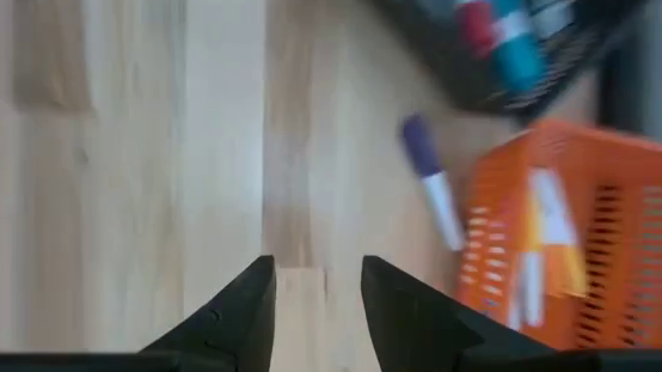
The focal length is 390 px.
Input: Under 5 inches from my fingertips to the black bin near 507,44? (Y/N)
Output: N.
Input: Test item: indicate whether the orange bin near 567,243 is located left or right of the gripper.
Output: Right.
Input: how far ahead along the gripper direction is the purple-capped marker near 430,180
(in inches)
Output: 4.7 inches.
Input: side-to-side offset of the purple-capped marker near 430,180 from fingertips
(in inches)
Output: Right by 3.0 inches.
